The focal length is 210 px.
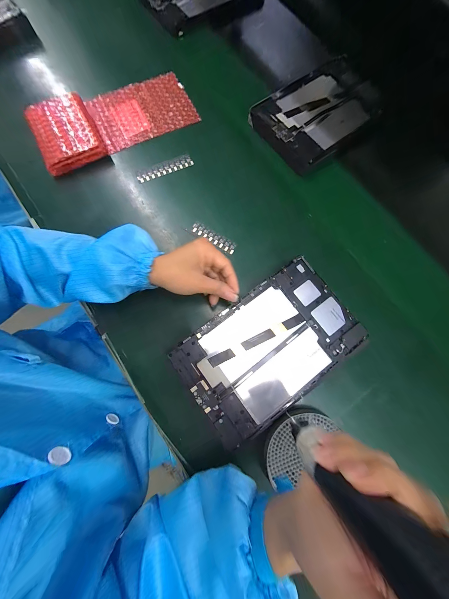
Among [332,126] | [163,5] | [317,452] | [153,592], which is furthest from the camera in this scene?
[163,5]

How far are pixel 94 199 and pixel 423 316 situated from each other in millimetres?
581

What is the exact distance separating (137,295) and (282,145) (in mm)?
355

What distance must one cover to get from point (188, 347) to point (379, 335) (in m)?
0.284

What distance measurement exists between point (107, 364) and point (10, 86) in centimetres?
55.4

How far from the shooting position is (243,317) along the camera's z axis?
299 millimetres

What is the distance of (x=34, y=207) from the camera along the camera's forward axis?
13.74 inches

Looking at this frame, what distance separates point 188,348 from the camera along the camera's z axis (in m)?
0.287

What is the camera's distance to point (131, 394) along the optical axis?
36.9 centimetres

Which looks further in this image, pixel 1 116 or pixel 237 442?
pixel 1 116

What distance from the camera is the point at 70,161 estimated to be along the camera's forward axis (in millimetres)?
347

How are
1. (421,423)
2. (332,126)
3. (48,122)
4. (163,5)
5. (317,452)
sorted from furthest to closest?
1. (163,5)
2. (332,126)
3. (48,122)
4. (421,423)
5. (317,452)

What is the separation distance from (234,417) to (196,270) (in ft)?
0.638

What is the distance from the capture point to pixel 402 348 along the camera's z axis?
1.052 feet

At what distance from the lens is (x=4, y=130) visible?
0.388 m

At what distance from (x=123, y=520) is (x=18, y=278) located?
334 millimetres

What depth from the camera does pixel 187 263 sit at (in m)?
0.254

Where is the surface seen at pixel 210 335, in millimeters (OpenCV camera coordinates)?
(-19, 50, 293)

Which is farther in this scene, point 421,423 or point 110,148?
point 110,148

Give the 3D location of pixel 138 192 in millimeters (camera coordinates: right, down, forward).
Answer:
(-145, -182, 360)

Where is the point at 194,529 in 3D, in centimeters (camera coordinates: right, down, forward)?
(-3.2, 23.9, 22.0)

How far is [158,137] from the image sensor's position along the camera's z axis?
1.242ft
